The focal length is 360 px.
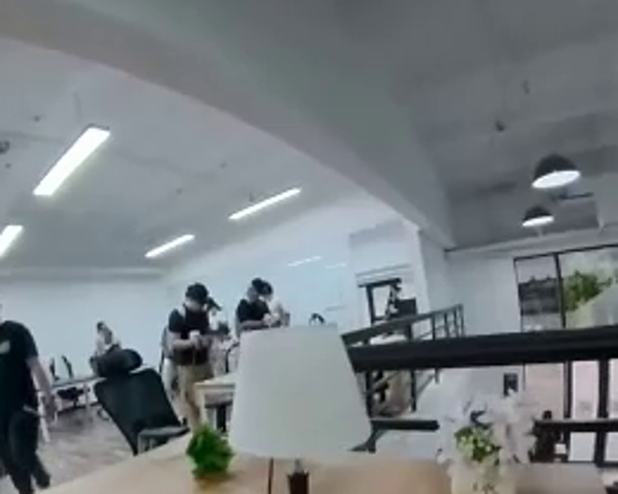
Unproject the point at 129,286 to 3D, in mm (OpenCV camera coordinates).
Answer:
(-3004, 573, 5667)

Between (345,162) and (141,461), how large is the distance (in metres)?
2.564

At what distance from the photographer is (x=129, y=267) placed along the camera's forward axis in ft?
18.916

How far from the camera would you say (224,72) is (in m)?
1.608

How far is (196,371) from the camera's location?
275.7 centimetres

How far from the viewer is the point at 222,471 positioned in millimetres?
837

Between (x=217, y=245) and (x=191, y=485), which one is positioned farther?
(x=217, y=245)

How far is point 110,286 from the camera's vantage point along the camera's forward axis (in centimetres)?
556.8

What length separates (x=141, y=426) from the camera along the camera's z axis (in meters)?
1.617

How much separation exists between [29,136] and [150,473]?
160.79 inches

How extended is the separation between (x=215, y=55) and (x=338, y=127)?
1307 mm

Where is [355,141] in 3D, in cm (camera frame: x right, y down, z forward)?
(37.1, -80.7, 301.1)

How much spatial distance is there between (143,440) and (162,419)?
0.283m

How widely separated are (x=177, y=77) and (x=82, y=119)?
281.9 centimetres

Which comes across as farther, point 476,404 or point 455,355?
point 455,355

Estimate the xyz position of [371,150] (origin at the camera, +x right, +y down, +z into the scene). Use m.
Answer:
(0.553, -0.823, 3.383)

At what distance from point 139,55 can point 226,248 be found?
16.287 ft

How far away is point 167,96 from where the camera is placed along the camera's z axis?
3749 mm

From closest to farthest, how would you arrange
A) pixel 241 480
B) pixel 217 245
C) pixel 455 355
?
pixel 241 480 < pixel 455 355 < pixel 217 245

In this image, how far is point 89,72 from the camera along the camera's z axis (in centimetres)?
298.8

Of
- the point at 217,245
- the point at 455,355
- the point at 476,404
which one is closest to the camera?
the point at 476,404

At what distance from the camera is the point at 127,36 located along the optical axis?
1200mm
